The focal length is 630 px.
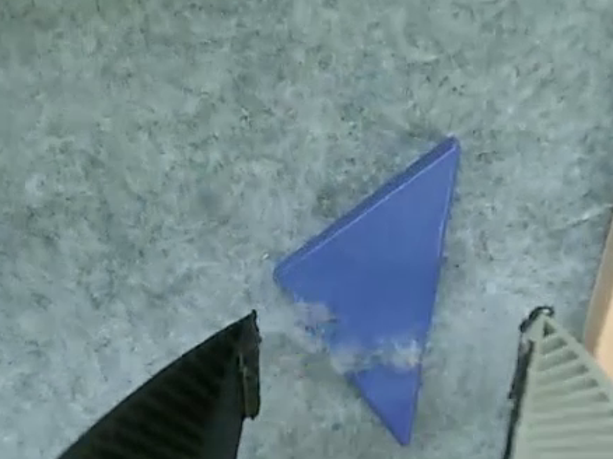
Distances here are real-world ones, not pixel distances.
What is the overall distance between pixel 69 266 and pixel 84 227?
0.034 ft

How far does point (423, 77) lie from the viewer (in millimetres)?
132

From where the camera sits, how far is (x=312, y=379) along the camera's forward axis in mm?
145

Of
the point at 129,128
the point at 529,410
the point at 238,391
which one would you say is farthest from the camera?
the point at 129,128

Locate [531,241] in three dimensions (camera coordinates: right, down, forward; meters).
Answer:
(0.048, 0.003, 0.136)

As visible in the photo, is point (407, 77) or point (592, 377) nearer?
point (592, 377)

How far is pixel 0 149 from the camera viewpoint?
142 mm

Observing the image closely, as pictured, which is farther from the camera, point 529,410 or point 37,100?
point 37,100

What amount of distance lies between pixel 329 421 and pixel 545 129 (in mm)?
80

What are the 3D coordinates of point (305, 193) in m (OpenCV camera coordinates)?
(0.000, -0.008, 0.138)

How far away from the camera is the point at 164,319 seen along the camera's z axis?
14.6cm

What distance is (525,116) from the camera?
0.432ft

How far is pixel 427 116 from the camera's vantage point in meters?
0.134

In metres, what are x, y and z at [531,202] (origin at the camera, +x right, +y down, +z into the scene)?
(0.047, -0.006, 0.134)

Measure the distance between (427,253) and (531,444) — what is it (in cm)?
5.2

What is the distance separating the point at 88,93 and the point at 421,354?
94 millimetres

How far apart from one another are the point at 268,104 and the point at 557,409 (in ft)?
0.268

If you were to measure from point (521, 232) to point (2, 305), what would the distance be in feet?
0.395

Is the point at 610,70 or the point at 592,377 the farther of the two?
the point at 610,70

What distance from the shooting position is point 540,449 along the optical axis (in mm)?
87

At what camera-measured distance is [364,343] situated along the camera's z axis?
142 mm

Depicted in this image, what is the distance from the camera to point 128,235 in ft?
0.469

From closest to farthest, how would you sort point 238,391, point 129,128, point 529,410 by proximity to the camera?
point 529,410
point 238,391
point 129,128
